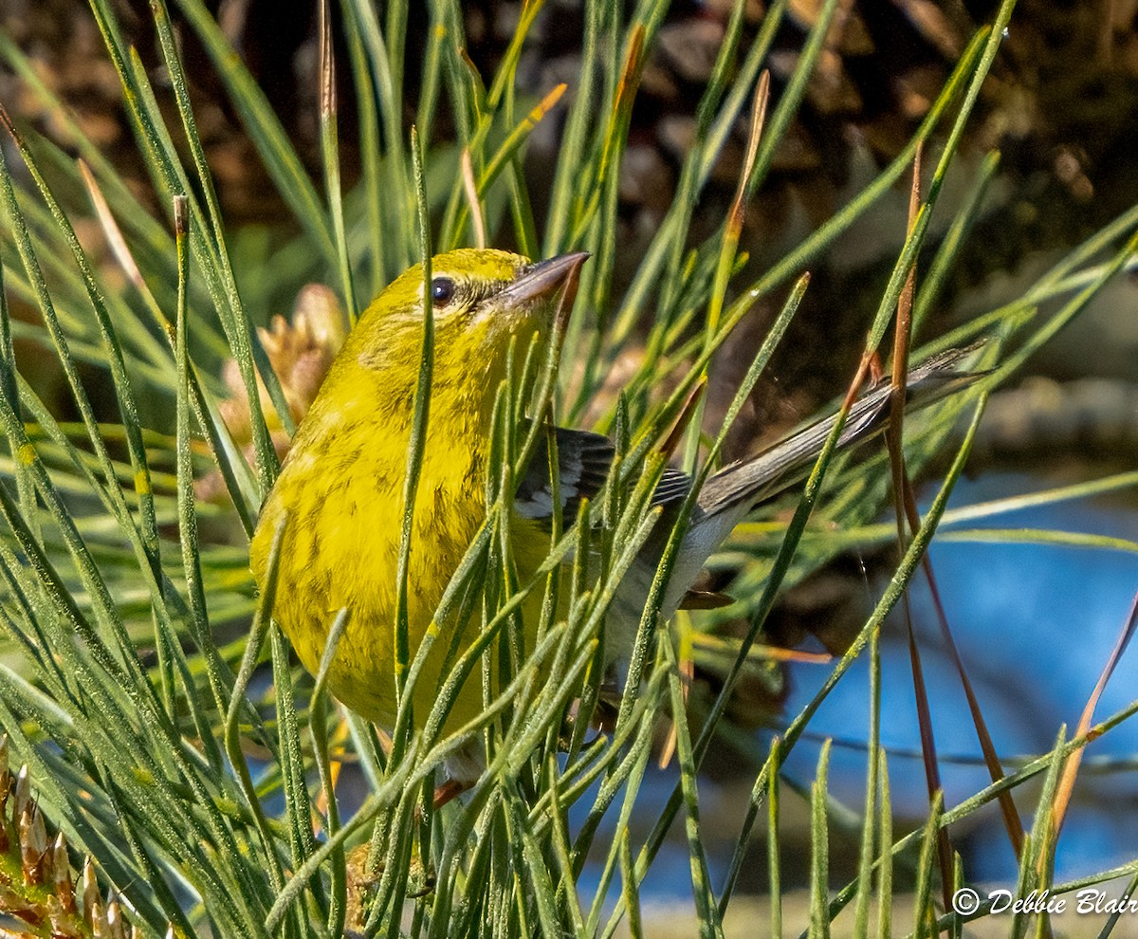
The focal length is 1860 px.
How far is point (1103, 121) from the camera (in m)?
0.324
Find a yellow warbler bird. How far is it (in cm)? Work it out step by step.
Location: (450, 488)
Opposite edges: (257, 540), (957, 358)
Span in pixels = sqrt((957 - 257)^2 + (540 - 358)^2) = 723 px
Real span: about 10.3 cm
Depth = focal length * real span / span in pixels = 1860 * 10.3 / 723 = 26.5 cm
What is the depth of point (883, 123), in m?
0.286
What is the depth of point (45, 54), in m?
0.316
